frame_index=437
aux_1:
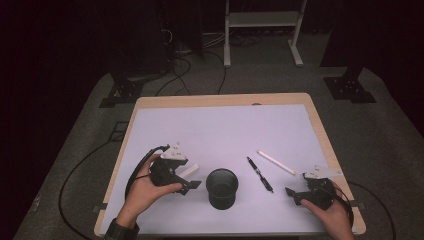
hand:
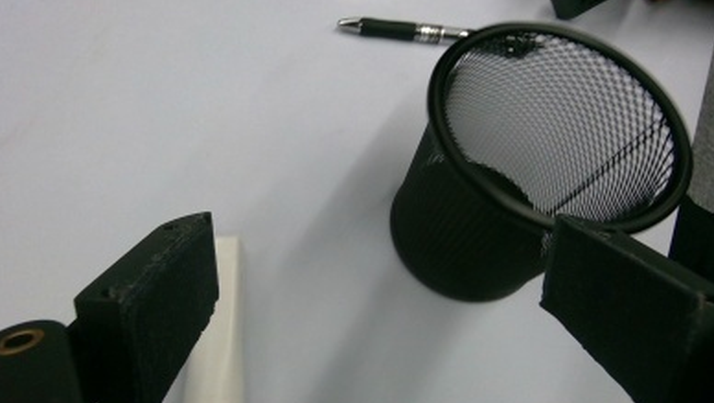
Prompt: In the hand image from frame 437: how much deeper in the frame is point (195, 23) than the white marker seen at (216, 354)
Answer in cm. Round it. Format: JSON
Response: {"value_cm": 12}

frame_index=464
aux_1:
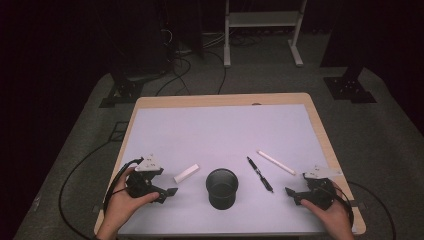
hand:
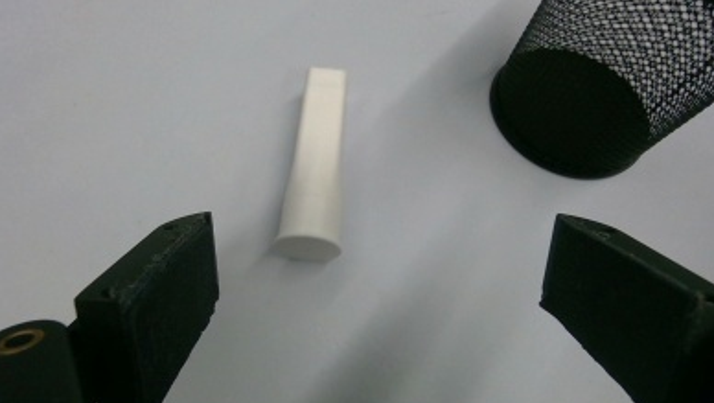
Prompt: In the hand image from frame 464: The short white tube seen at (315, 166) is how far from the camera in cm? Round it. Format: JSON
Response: {"value_cm": 16}

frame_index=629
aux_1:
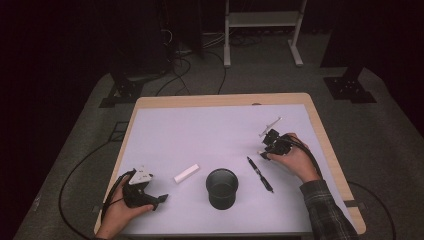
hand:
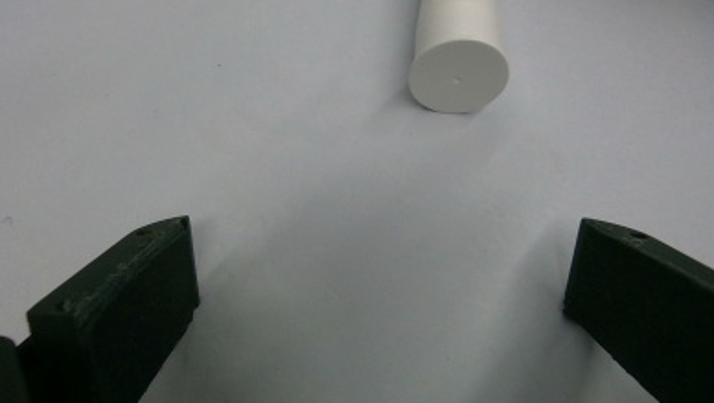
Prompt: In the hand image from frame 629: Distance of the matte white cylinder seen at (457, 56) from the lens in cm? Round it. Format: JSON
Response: {"value_cm": 11}

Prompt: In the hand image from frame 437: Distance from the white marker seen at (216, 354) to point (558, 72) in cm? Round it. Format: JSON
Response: {"value_cm": 19}

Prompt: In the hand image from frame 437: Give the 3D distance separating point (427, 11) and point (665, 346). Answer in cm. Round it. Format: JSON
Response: {"value_cm": 29}

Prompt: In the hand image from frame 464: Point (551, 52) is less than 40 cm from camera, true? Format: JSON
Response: {"value": true}

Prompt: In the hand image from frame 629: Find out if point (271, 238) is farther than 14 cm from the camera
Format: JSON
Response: {"value": false}

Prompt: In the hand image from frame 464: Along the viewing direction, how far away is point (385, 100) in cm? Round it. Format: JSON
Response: {"value_cm": 21}

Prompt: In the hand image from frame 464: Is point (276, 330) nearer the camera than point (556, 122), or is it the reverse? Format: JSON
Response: {"value": "point (276, 330)"}

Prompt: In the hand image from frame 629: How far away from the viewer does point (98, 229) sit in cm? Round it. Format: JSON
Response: {"value_cm": 11}

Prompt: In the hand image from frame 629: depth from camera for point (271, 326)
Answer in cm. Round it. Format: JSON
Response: {"value_cm": 10}

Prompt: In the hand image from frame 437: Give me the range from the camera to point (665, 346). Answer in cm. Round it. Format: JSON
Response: {"value_cm": 7}

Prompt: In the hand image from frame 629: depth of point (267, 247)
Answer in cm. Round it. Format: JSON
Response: {"value_cm": 11}

